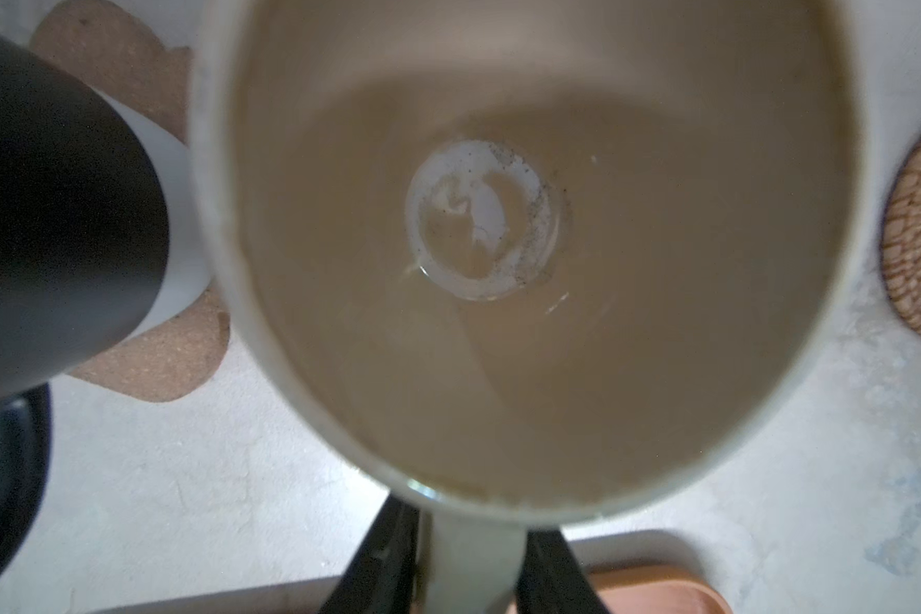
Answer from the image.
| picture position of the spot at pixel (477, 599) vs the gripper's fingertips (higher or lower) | lower |
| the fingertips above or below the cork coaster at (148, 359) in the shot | below |
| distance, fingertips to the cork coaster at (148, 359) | 12.6 centimeters |
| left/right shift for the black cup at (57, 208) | left 7.5 centimeters |
